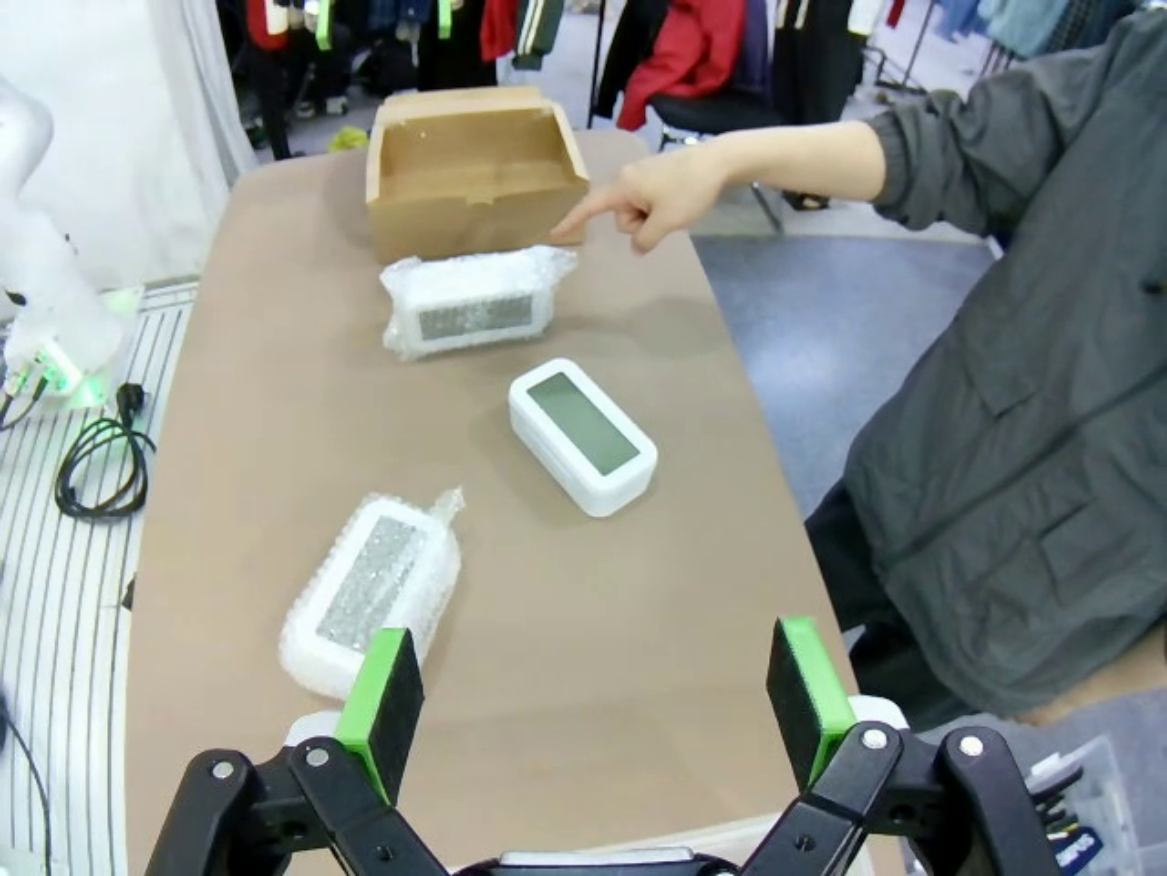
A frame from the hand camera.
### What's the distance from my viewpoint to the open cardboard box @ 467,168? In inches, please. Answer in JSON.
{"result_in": 32.5}

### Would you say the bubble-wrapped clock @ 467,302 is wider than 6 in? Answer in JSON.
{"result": false}

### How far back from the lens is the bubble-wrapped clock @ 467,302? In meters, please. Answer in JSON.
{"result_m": 0.596}

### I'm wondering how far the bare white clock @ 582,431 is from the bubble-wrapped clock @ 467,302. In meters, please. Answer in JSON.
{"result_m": 0.167}

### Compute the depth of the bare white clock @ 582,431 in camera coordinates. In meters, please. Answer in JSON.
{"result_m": 0.548}

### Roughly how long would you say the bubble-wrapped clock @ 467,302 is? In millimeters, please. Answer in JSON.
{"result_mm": 153}

